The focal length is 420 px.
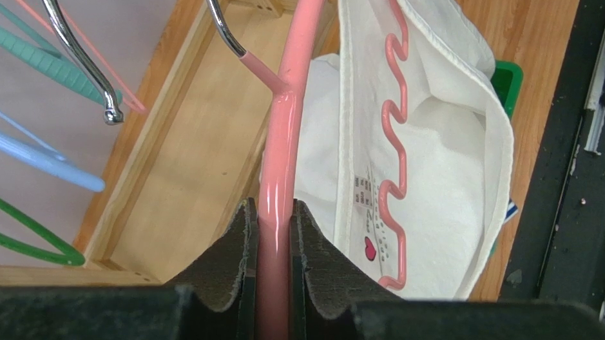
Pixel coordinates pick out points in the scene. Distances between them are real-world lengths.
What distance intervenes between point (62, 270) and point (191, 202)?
0.226m

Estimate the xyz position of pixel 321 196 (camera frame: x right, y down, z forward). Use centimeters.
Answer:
(1.9, 2.6, 42.9)

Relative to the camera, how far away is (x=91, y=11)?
68.5 centimetres

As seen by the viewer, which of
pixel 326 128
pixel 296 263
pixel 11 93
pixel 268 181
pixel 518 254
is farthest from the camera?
pixel 11 93

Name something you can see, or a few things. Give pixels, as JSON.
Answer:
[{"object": "pink hanger", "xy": [286, 116]}]

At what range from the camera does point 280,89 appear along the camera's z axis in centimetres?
14.2

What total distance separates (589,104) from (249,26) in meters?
0.542

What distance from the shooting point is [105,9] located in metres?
0.707

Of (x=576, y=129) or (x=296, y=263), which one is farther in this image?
(x=576, y=129)

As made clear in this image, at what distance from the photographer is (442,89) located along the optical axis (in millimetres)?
287

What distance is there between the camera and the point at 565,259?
0.519 metres

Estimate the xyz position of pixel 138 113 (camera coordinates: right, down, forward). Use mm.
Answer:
(-320, -112, 795)

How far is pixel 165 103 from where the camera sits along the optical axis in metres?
0.740

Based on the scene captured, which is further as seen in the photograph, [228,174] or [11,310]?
[228,174]

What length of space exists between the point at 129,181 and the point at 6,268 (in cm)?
27.4

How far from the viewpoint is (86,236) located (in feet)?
2.533

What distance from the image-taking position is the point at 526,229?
550mm

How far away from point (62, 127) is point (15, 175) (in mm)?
110
